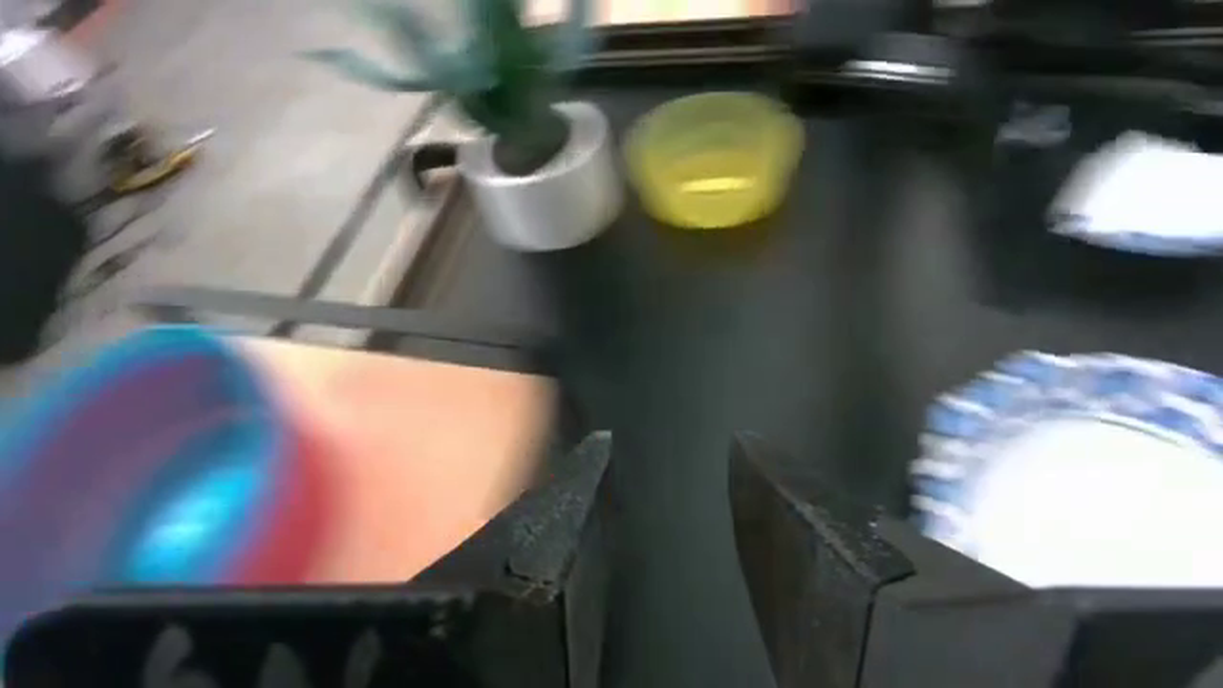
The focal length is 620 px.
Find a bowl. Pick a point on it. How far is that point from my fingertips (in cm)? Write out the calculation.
Where the fingertips would meet: at (674, 459), depth ≈ 11.0 cm
Bowl: at (715, 142), depth ≈ 49.9 cm
Forward = object depth - fingertip depth = 49.9 - 11.0 = 38.9 cm
Right of the fingertips ≈ 7.0 cm
Down from the fingertips ≈ -18.8 cm
Distance = sqrt(forward^2 + right^2 + down^2) = sqrt(38.9^2 + 7.0^2 + (-18.8)^2) = 43.8 cm
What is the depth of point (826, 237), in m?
0.457
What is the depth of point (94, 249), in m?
2.289
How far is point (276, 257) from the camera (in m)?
2.052
